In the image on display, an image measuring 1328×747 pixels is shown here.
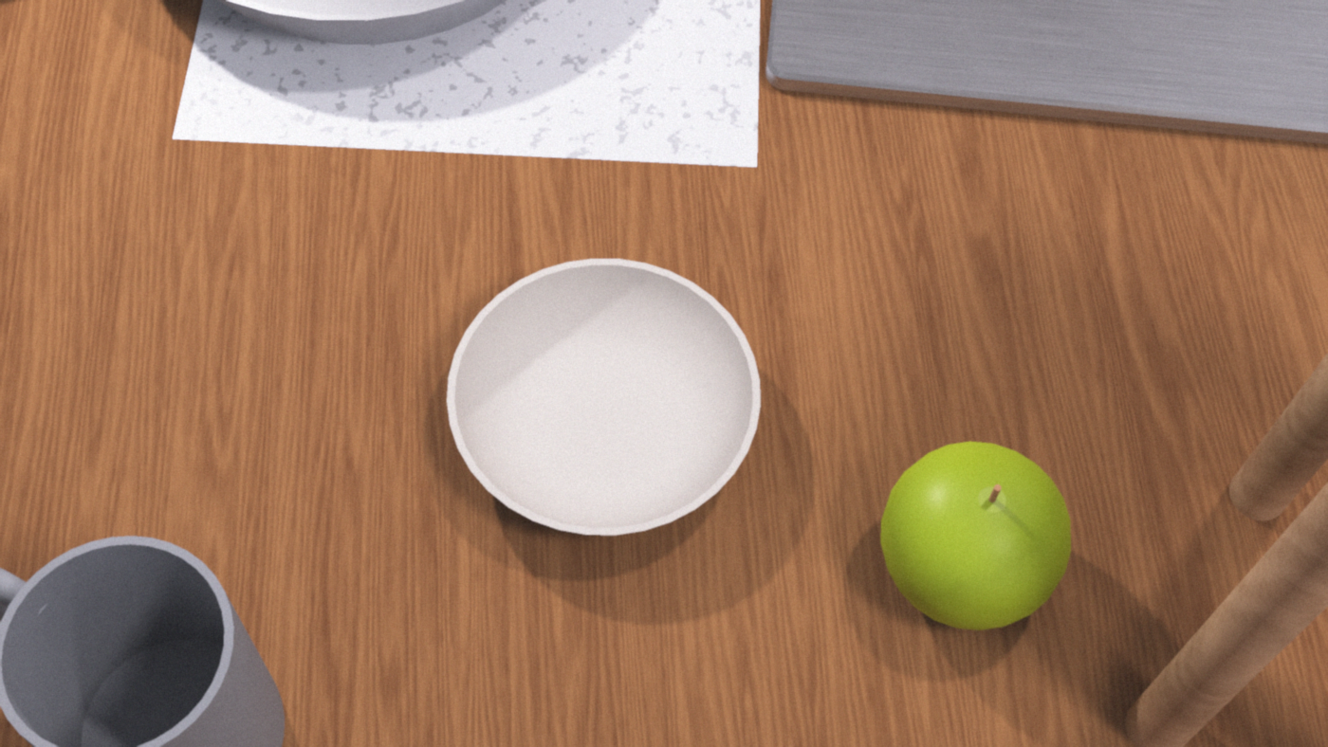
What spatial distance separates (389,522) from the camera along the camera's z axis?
0.664 m

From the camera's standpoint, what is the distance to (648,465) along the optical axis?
0.674m

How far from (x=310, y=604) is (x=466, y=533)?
0.213 feet

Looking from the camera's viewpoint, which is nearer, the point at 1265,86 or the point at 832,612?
the point at 832,612

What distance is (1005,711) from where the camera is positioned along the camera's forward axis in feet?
2.081

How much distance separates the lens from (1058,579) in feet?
2.027

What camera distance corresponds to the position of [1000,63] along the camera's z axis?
0.767 meters

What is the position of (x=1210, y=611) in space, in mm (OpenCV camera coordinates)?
(211, 92, 655)

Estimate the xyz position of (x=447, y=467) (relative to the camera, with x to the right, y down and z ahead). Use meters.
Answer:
(-0.086, 0.038, 0.676)

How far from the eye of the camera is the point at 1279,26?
781 mm

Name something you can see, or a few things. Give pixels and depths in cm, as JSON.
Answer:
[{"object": "bowl", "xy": [603, 396], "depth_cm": 68.9}]

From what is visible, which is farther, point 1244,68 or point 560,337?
point 1244,68

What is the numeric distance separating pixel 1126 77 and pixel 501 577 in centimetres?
36.2

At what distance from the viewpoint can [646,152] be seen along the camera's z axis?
0.752m

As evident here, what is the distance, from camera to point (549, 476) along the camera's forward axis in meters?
0.671

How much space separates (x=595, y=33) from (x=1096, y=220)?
24.2 centimetres

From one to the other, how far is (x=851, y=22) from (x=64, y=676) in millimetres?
438

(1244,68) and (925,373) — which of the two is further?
(1244,68)
